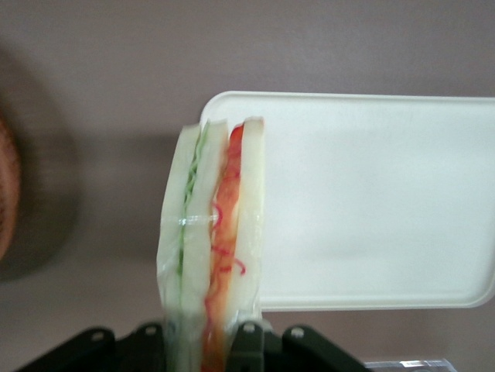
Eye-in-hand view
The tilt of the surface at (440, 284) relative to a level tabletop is 1 deg.
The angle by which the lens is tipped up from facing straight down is 16 deg.
